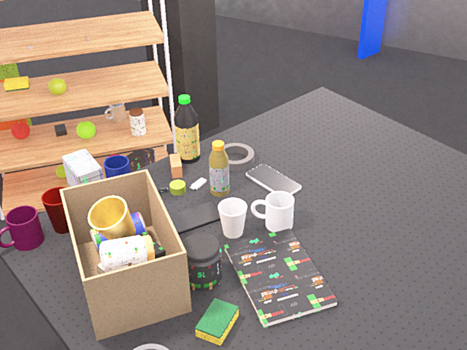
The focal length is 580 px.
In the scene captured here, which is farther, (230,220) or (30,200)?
(30,200)

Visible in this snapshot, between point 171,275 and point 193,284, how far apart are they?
0.121 meters

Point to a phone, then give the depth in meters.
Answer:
(195, 217), 1.454 meters

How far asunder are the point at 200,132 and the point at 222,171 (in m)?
1.529

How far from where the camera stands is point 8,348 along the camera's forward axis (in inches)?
76.59

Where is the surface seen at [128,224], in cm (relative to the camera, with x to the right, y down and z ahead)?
(-21.3, 10.0, 118.2)

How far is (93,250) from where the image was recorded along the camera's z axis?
1.372 m

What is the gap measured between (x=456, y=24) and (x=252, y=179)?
8.438 ft

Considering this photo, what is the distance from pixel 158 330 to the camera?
1182mm

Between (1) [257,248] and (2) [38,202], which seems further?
(2) [38,202]

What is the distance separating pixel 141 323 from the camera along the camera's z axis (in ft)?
3.882

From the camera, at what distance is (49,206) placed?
4.470 feet

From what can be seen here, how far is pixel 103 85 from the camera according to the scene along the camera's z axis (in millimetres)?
2435

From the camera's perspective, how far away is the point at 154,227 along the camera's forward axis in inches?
55.94

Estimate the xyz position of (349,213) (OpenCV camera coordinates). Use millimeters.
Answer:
(293, 97, 1470)

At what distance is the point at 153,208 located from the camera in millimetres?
1359

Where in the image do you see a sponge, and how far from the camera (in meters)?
[217,321], 1.163 meters

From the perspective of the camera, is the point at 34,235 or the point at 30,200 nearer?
the point at 34,235

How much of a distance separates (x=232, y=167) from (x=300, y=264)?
1.359 feet
